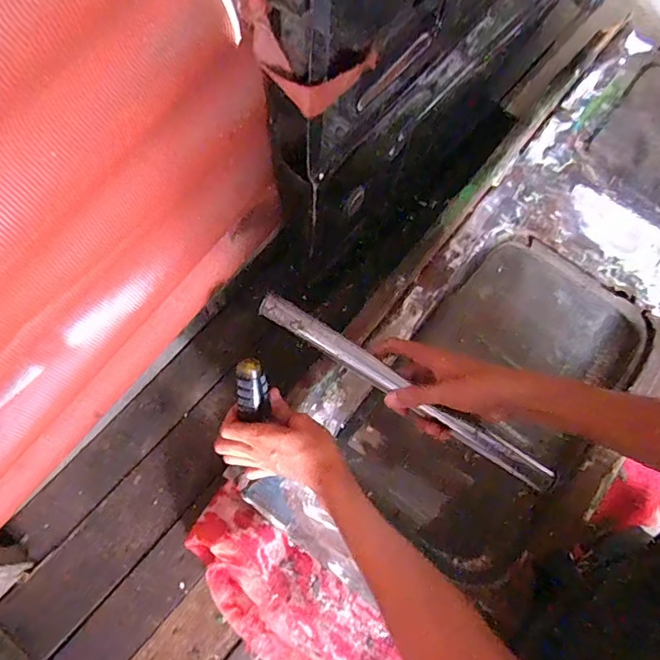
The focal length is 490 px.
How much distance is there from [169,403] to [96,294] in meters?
0.303

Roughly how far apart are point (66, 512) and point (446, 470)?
509 mm

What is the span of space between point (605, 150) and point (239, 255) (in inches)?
23.62

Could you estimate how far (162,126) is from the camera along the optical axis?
417 millimetres

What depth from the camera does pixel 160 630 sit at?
22.68 inches

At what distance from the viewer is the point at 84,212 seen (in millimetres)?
405

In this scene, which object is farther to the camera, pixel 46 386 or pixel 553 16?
pixel 553 16

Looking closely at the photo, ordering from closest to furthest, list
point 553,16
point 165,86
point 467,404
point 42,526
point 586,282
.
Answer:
point 165,86 → point 467,404 → point 42,526 → point 586,282 → point 553,16

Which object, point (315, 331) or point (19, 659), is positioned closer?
point (315, 331)

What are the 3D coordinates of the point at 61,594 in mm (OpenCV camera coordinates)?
(-341, 337, 584)

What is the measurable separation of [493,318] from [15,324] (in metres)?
0.567

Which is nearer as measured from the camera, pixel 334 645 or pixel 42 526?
pixel 334 645

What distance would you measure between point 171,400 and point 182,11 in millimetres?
479

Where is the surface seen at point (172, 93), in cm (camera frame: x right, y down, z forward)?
(-12.4, -18.2, 40.4)

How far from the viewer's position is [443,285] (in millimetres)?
691

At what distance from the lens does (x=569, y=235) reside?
2.351 ft

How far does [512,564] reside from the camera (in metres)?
0.543

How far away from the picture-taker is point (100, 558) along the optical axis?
1.990 feet

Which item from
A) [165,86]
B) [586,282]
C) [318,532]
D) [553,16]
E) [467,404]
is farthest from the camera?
[553,16]

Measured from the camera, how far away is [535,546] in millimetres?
555

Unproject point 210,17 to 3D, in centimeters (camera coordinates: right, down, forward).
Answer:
(-8.6, -22.1, 37.6)

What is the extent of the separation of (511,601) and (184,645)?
0.399 m

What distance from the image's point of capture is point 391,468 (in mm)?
601
